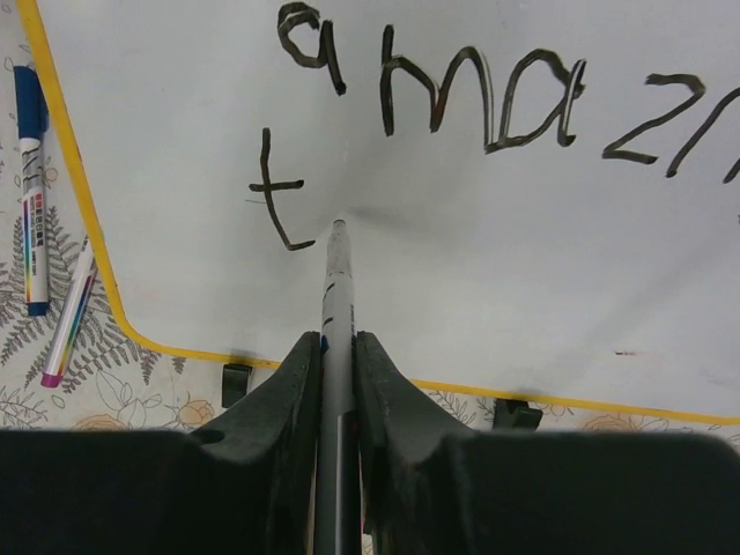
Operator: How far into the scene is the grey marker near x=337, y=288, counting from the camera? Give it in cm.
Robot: 15.4 cm
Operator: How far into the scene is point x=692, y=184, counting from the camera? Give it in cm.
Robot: 17.6 cm
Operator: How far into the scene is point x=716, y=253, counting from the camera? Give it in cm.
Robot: 19.8 cm
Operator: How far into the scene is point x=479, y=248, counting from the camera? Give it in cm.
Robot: 19.8 cm
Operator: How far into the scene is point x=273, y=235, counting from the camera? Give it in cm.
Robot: 19.6 cm
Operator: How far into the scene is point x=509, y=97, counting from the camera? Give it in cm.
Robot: 15.6 cm
